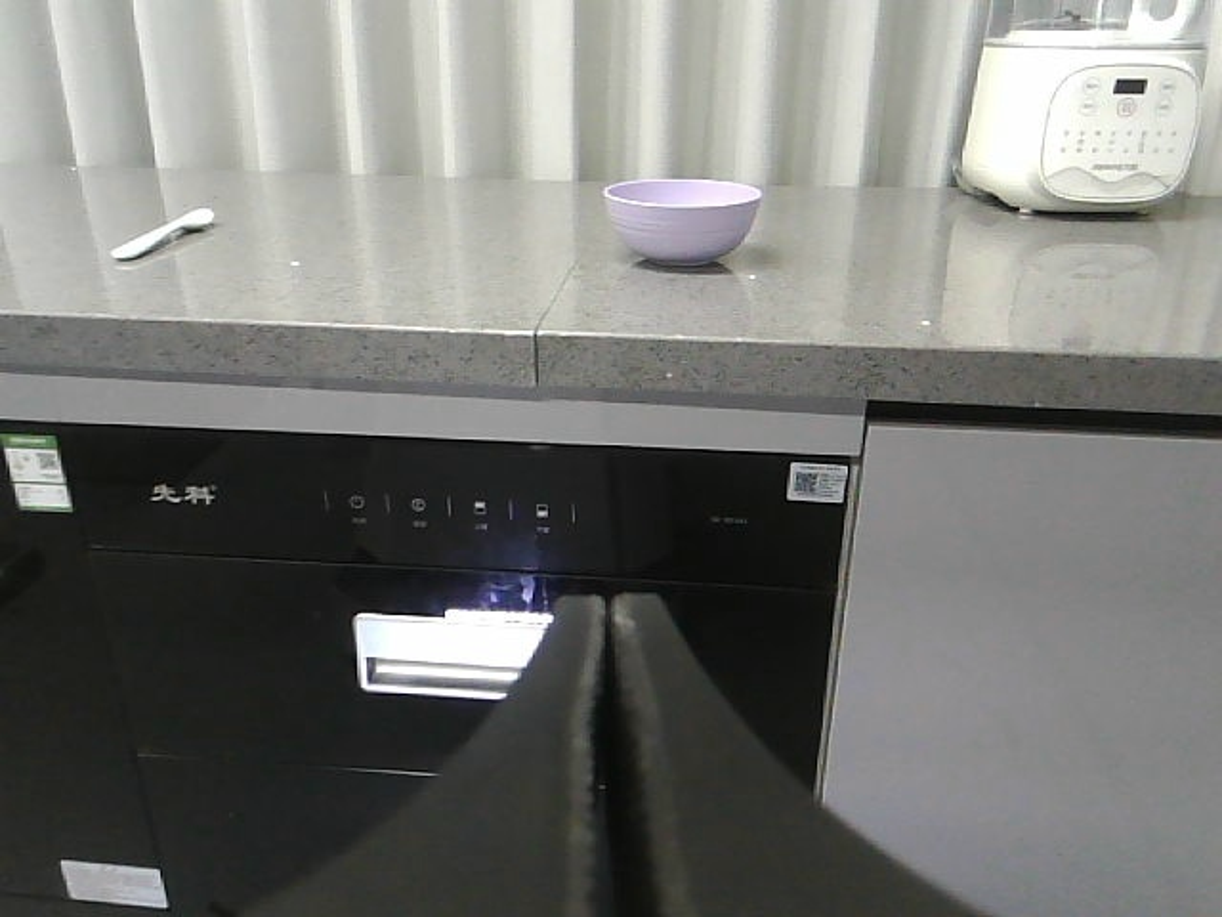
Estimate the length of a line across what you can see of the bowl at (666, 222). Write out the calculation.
Physical span ≈ 11.5 cm
Edge pixels: (611, 222), (751, 222)
Span in the image = 751 − 611 = 140 px
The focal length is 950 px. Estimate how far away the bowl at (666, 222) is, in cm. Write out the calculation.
Distance from the camera = focal length × physical span / span in the image = 950 × 11.5 / 140 = 78.0 cm
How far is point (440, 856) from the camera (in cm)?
6.5
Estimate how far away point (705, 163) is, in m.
1.232
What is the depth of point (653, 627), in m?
0.107
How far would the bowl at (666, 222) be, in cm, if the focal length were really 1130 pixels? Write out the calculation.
Distance from the camera = focal length × physical span / span in the image = 1130 × 11.5 / 140 = 92.8 cm
